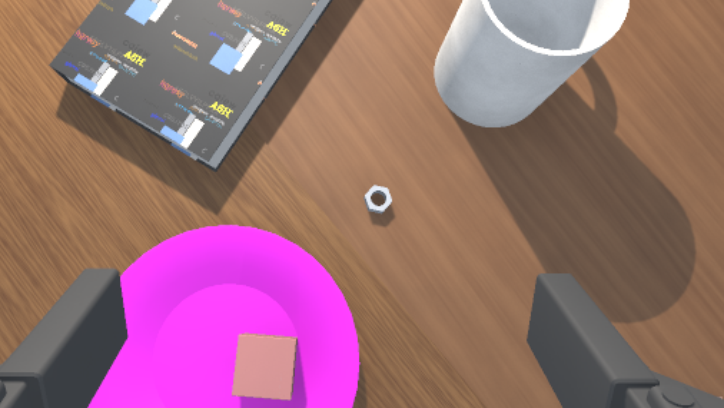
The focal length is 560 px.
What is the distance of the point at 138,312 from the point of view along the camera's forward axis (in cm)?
33.2

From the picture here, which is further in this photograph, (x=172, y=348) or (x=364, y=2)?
(x=364, y=2)

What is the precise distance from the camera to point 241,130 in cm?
37.0

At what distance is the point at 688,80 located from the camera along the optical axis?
16.09 inches

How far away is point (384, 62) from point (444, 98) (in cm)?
5.0

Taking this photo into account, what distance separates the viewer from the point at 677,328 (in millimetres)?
373

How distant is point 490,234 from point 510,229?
0.046 ft

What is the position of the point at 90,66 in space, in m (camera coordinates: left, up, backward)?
(0.173, 0.088, -0.343)

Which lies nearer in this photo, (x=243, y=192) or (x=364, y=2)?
(x=243, y=192)

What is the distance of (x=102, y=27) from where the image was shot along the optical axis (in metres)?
0.348

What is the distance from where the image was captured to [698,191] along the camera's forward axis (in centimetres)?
39.3

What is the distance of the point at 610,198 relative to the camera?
1.268 ft

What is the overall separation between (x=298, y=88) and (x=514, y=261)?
187 millimetres

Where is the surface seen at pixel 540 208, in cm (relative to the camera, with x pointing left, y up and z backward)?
(-11.9, -0.3, -38.1)

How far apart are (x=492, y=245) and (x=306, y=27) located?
0.194m

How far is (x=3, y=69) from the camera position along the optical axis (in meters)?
0.366
